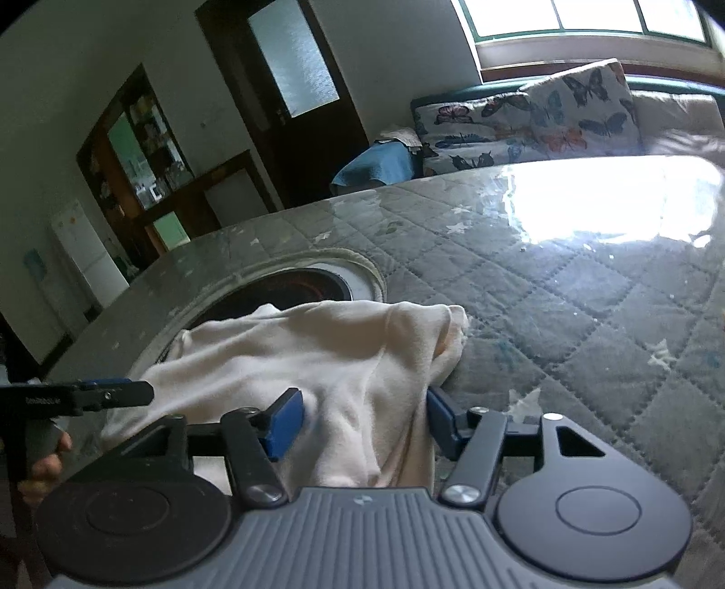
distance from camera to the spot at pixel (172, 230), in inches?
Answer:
147.1
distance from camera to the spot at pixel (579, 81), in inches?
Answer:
40.5
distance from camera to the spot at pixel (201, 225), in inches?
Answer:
108.6
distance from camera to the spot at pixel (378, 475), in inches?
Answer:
4.6
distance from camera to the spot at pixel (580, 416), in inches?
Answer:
5.1
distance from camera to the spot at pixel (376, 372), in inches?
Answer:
6.4
